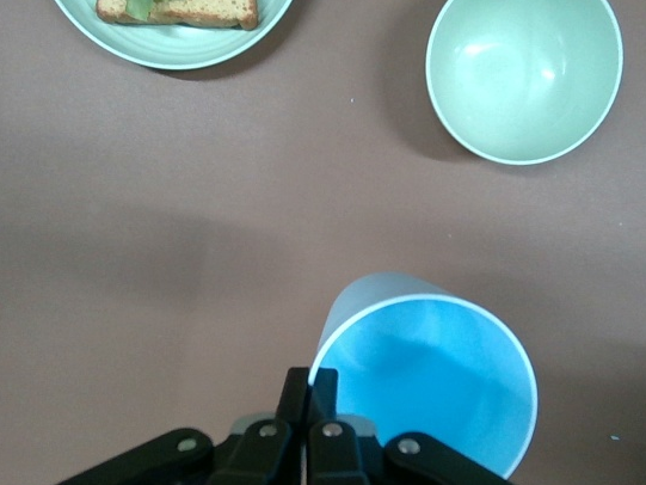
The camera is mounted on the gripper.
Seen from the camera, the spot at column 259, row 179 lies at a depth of 37.7 cm.
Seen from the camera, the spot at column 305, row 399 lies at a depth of 13.9 cm.
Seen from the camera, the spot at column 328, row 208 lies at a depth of 37.9 cm.
